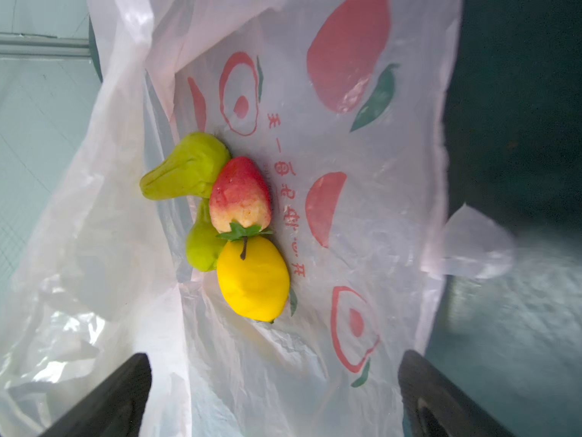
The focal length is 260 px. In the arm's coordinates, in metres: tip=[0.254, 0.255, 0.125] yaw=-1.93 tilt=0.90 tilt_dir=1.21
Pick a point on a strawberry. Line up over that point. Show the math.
Strawberry: at (240, 193)
Going straight down, the gripper lands at: (408, 256)
Offset right in the image ≈ -0.125 m
Offset up in the image ≈ 0.010 m
Image right, in the arm's axes = (cos(yaw), sin(yaw)) = (cos(-1.93), sin(-1.93)) = (-0.352, -0.936)
Image up, in the arm's axes = (-sin(yaw), cos(yaw)) = (0.936, -0.352)
Move = offset right × image right + offset up × image up = -0.125 × (-0.352, -0.936) + 0.010 × (0.936, -0.352) = (0.053, 0.113) m
New position = tip + move = (0.254, 0.255) + (0.053, 0.113) = (0.307, 0.368) m
Distance to move = √(0.053² + 0.113²) = 0.125 m
Lined up to begin with (within 0.02 m)? 0.125 ≥ 0.02, so no
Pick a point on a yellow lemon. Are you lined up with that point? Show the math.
Yellow lemon: at (252, 278)
Going straight down, the gripper lands at: (408, 256)
Offset right in the image ≈ -0.107 m
Offset up in the image ≈ -0.062 m
Image right, in the arm's axes = (cos(yaw), sin(yaw)) = (cos(-1.93), sin(-1.93)) = (-0.352, -0.936)
Image up, in the arm's axes = (-sin(yaw), cos(yaw)) = (0.936, -0.352)
Move = offset right × image right + offset up × image up = -0.107 × (-0.352, -0.936) + (-0.062) × (0.936, -0.352) = (-0.020, 0.122) m
New position = tip + move = (0.254, 0.255) + (-0.020, 0.122) = (0.234, 0.377) m
Distance to move = √((-0.020)² + 0.122²) = 0.124 m
Lined up (within 0.02 m)? 0.124 ≥ 0.02, so no
